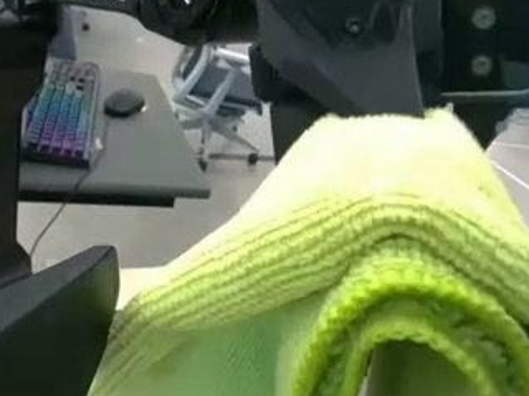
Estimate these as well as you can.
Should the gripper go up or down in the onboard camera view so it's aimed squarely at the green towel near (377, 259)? Direction: up.
